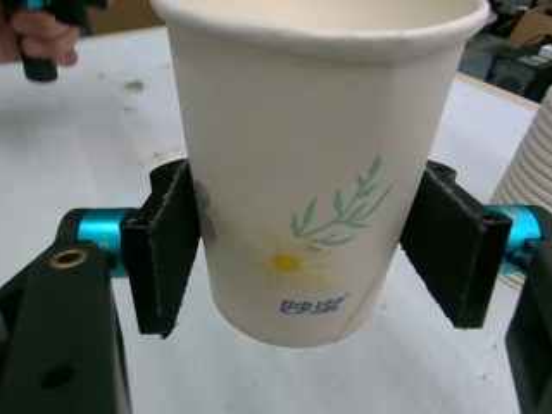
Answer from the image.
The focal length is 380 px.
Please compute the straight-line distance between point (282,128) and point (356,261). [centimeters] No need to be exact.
Around 4 centimeters.
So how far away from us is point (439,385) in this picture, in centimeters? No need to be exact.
I'd estimate 17 centimeters.
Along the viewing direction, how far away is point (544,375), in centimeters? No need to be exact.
Close to 6 centimeters.
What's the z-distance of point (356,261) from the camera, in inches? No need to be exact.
Approximately 3 inches.
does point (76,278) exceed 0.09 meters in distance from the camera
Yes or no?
no
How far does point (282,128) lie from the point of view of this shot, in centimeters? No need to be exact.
It's 6 centimeters away.
